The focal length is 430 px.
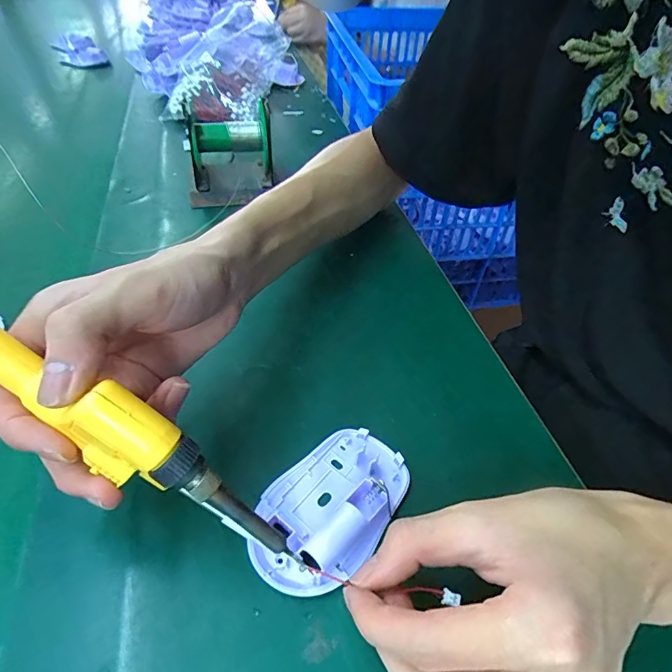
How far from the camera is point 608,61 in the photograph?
246mm

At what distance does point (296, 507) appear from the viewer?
9.17 inches

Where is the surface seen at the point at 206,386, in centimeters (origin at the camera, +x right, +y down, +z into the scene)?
(-8.5, 3.3, 28.3)

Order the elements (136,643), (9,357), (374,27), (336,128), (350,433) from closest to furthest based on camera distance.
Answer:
(9,357) < (136,643) < (350,433) < (336,128) < (374,27)

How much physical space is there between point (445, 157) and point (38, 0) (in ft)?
4.096

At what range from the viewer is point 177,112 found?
562 millimetres

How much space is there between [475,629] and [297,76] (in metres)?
0.763

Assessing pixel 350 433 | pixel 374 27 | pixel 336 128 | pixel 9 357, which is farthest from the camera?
pixel 374 27

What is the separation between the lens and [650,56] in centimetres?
22.2

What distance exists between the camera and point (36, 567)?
197 mm

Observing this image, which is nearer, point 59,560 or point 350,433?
point 59,560

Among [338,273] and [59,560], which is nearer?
[59,560]

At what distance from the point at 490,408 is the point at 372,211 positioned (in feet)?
0.657

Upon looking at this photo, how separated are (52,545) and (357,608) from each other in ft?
0.478

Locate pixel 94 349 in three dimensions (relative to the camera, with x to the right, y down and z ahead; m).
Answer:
(-0.090, 0.005, 0.159)

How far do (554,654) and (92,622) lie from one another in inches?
7.41

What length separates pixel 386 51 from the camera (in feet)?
2.767

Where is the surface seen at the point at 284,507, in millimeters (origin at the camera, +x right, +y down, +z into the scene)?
(-28, 93, 232)

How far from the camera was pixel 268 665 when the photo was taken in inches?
7.41

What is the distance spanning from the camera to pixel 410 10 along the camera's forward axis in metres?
0.825

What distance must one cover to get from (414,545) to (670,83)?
10.07 inches

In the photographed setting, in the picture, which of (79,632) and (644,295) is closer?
(79,632)

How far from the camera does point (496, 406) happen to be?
0.303 m
